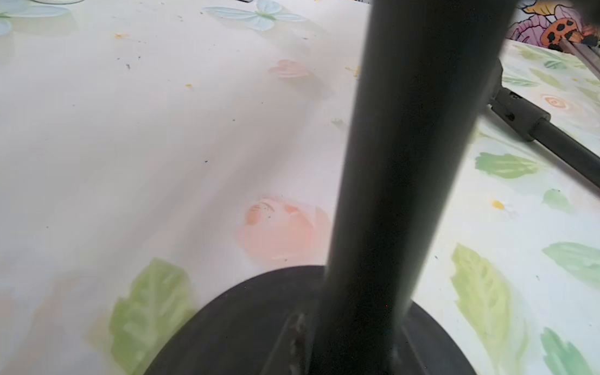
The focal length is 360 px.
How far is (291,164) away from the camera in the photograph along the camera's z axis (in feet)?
0.733

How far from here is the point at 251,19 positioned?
15.88 inches

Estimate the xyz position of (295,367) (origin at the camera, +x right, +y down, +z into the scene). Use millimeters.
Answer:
(0, 35, 86)

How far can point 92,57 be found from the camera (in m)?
0.296

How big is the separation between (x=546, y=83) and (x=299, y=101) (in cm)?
29.6

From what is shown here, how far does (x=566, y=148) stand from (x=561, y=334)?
14.4cm

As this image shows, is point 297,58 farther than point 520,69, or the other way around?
point 520,69

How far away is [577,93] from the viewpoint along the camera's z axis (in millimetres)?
360

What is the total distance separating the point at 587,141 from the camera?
282 millimetres

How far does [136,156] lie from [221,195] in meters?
0.056

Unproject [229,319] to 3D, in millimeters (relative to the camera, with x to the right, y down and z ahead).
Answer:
(-24, 42, 142)

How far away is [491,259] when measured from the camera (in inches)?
7.19

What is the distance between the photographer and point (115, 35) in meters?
0.329

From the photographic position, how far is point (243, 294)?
14.9 centimetres

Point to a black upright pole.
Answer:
(400,173)

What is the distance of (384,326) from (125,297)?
122 mm

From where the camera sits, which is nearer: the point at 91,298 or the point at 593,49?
the point at 91,298

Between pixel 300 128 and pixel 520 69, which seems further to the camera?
pixel 520 69
